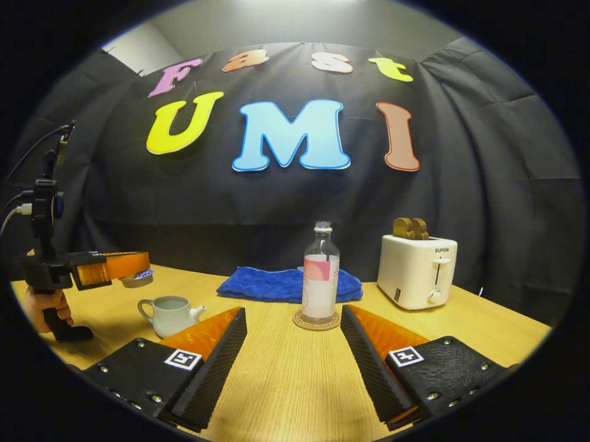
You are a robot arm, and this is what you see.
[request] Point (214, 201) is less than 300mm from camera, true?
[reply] No
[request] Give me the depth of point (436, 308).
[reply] 303mm
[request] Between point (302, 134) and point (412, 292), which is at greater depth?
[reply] Point (302, 134)
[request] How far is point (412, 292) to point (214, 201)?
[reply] 592mm
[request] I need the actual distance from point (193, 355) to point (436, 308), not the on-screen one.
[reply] 461mm
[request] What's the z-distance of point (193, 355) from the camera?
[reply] 60mm
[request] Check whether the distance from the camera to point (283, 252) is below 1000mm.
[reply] Yes
